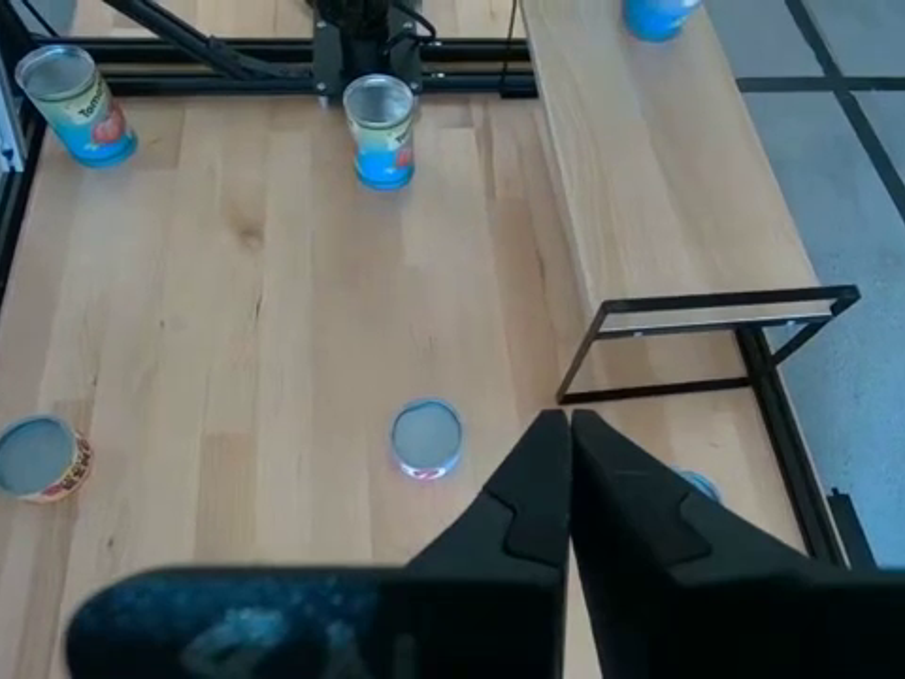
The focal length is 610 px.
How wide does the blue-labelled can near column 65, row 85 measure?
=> Around 7 centimetres, I'd say.
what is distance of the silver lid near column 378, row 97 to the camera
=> Around 60 centimetres.
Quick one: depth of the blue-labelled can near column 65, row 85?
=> Roughly 57 centimetres from the viewpoint.
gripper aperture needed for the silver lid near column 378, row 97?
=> Close to 7 centimetres.
